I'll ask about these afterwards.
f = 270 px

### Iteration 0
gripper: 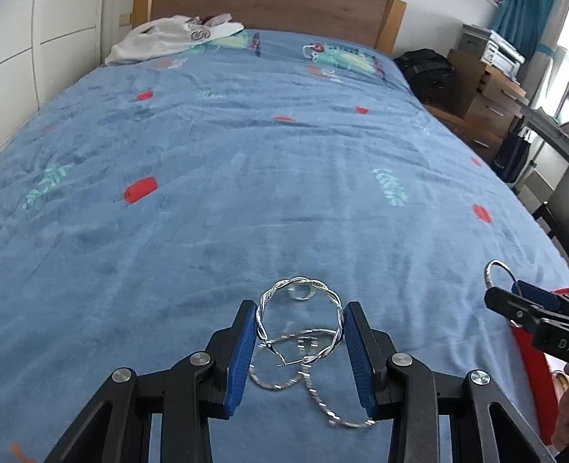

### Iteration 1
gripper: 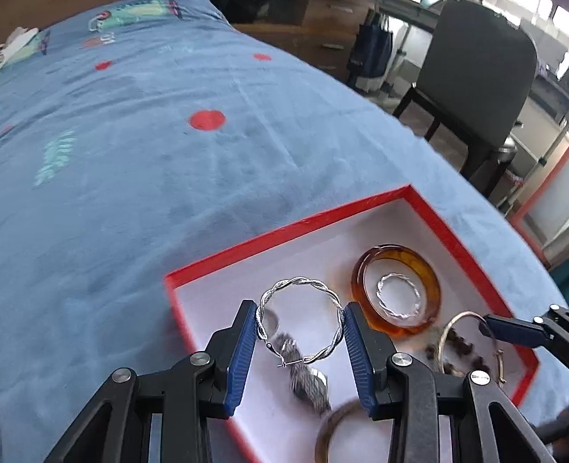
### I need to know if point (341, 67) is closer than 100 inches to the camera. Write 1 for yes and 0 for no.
1

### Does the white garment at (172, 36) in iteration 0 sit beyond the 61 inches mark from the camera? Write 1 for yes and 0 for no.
0

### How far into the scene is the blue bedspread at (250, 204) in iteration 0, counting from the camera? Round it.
12 inches

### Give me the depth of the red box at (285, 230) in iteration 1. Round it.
7 inches

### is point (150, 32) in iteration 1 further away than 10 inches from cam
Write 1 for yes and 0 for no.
1

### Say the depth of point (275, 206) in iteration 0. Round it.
12 inches

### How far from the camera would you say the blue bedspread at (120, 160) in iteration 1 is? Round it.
9 inches

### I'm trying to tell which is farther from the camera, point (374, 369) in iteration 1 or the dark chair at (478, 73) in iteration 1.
the dark chair at (478, 73) in iteration 1

